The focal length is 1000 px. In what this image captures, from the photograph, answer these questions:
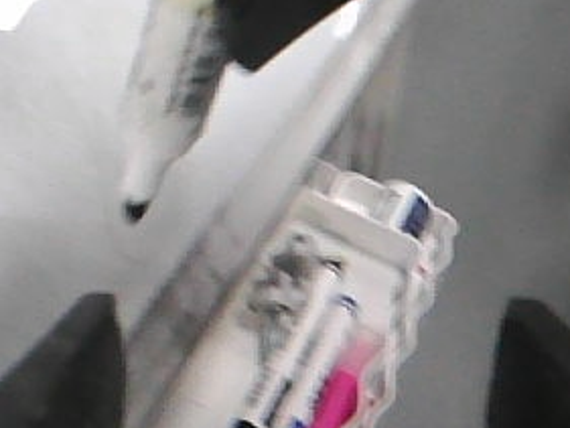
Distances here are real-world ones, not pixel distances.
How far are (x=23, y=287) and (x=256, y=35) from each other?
0.547ft

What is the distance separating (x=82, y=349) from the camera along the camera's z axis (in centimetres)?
10.1

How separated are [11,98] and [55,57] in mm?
24

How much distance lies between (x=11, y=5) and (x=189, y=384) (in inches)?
10.06

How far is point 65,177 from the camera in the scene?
1.016 feet

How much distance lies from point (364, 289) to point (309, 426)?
0.105 m

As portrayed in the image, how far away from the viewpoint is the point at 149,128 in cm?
16.5

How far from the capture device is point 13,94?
11.85 inches

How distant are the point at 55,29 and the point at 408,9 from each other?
23.3 centimetres

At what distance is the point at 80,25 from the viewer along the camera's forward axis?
327 millimetres

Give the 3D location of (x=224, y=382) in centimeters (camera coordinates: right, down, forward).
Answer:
(-3.0, 8.3, 51.5)

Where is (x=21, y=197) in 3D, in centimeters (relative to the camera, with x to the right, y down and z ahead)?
(-7.7, -0.5, 29.6)

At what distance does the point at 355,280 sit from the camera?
1.882 ft

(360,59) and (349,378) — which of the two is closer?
(360,59)

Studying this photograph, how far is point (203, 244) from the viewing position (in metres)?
0.349

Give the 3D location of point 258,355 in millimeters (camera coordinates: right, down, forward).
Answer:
(-13, 72, 527)

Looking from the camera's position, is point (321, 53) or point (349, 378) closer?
point (321, 53)

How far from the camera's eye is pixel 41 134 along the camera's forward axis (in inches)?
12.05

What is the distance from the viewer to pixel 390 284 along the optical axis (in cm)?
58.3

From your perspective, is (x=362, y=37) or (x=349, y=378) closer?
(x=362, y=37)
